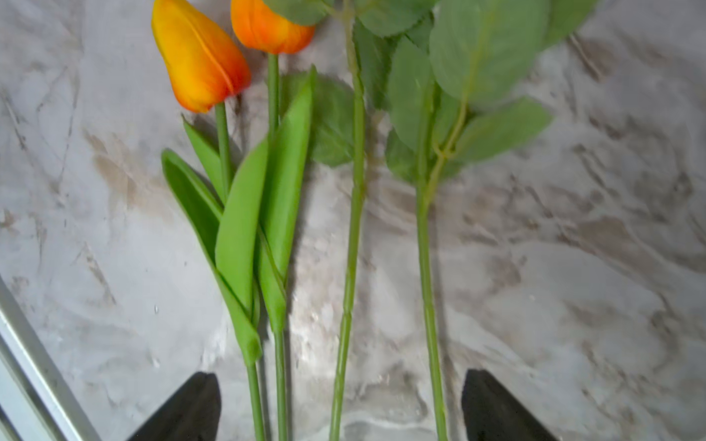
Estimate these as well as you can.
I'd like to know the distance between point (181,436) and point (642,255). Use centimeters.
Answer: about 19.8 centimeters
What depth does the camera see point (567,309) at? Use centimeters.
Answer: about 17.3 centimeters
How far does point (449,222) sit from point (287,371)? Use centimeters.
Answer: about 11.8 centimeters
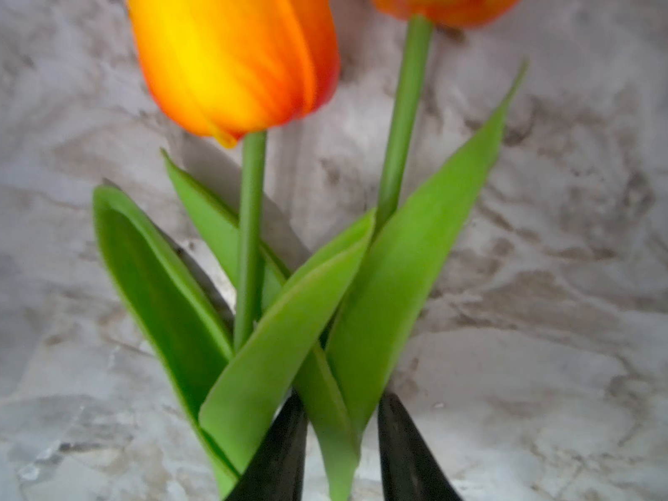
I'd like to know the distance between point (142,485) and point (359,485). Use centimeters.
Answer: about 8.2 centimeters
What depth does the camera see point (359,485) at? Use centimeters.
Answer: about 10.7 centimeters
How far does point (664,113) sit from point (185,368)? Use centimeters.
Answer: about 14.0 centimeters
